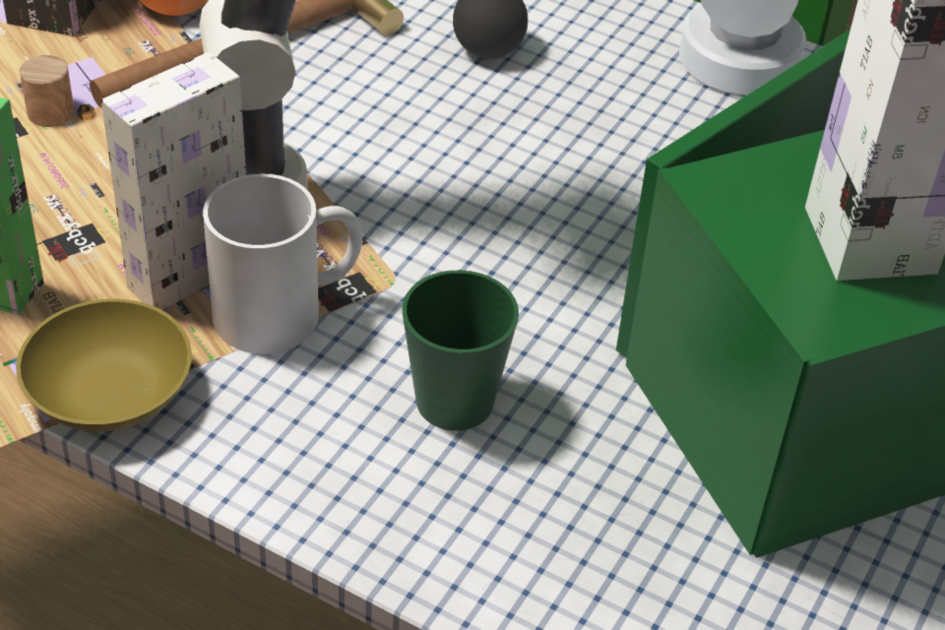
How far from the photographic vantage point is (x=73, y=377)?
116.0 cm

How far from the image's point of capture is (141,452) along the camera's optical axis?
3.678 ft

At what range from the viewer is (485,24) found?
1411mm

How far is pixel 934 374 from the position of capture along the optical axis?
3.327ft

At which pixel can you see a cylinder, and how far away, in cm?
(46, 91), 133.4 cm

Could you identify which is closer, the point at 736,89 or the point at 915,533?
the point at 915,533

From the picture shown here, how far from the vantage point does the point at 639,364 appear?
3.862 ft

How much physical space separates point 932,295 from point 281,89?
48.8 centimetres

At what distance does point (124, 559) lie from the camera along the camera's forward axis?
204.3 centimetres

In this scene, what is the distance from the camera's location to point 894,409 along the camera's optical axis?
1.02m

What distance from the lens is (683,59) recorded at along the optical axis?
1.46 m

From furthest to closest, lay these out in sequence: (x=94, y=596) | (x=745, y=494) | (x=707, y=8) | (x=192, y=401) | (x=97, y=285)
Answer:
(x=94, y=596) > (x=707, y=8) > (x=97, y=285) > (x=192, y=401) > (x=745, y=494)

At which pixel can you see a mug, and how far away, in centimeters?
[274, 277], 113.9 centimeters

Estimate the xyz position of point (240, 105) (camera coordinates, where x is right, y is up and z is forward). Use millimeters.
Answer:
(-163, 147, 1149)

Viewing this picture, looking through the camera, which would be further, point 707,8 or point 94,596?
point 94,596

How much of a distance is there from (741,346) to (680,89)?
0.47 metres

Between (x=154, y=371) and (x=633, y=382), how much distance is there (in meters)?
0.34

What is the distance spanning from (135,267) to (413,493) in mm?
275

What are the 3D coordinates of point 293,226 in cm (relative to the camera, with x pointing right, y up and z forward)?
(-13.0, 6.4, 119.5)
